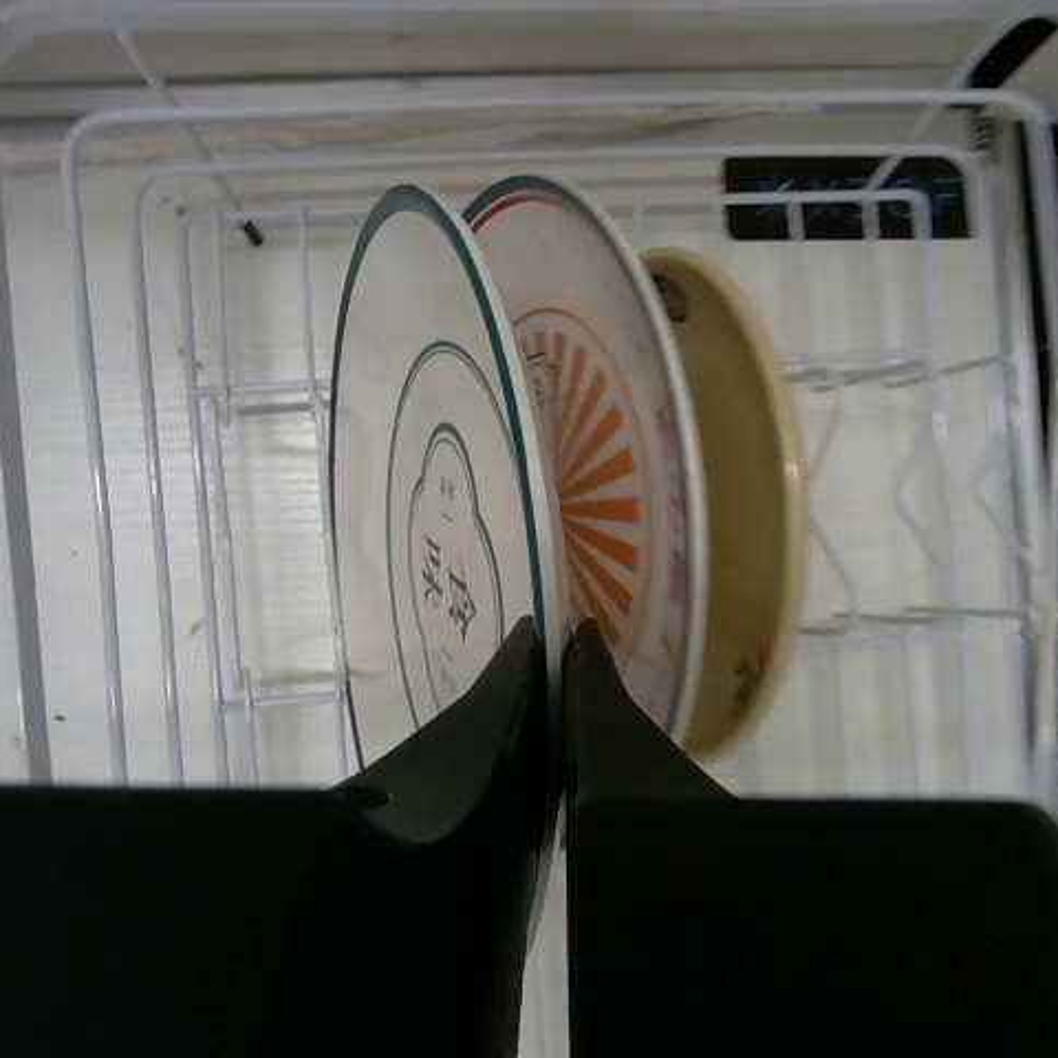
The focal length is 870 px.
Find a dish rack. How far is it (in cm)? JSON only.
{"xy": [208, 208], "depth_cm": 32.1}
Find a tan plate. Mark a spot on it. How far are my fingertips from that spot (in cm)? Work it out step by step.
Where the fingertips would meet: pixel (561, 638), depth: about 14.9 cm
Tan plate: pixel (752, 441), depth: about 21.2 cm
Forward = object depth - fingertip depth = 21.2 - 14.9 = 6.3 cm
Right of the fingertips: about 4.4 cm
Down from the fingertips: about -4.1 cm
Distance = sqrt(forward^2 + right^2 + down^2) = sqrt(6.3^2 + 4.4^2 + (-4.1)^2) = 8.7 cm
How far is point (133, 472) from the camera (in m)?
0.320
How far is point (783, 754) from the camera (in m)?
0.346
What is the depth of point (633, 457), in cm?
20.2
